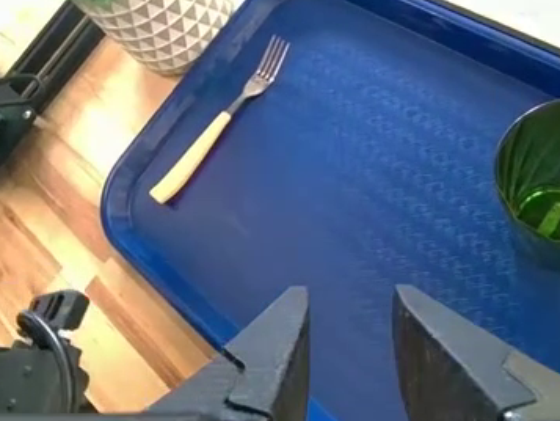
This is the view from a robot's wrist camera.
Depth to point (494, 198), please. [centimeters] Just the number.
40.0

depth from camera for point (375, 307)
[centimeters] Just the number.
41.0

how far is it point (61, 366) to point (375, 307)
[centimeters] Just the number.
23.2

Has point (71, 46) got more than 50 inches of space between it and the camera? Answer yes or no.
no

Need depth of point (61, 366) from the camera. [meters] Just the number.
0.322

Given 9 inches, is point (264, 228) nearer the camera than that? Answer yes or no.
no

